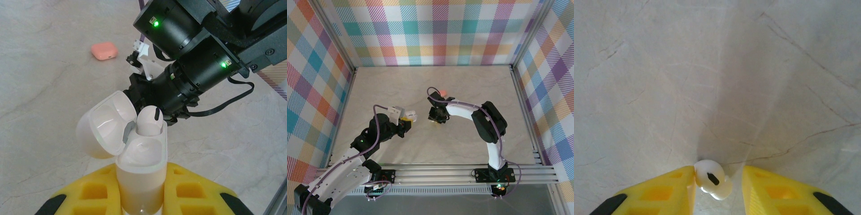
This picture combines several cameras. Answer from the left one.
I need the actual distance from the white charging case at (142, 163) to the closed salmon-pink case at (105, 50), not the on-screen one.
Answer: 37.7 cm
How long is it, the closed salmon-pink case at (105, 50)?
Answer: 6.2 cm
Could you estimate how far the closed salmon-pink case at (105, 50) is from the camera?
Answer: 40.2 cm
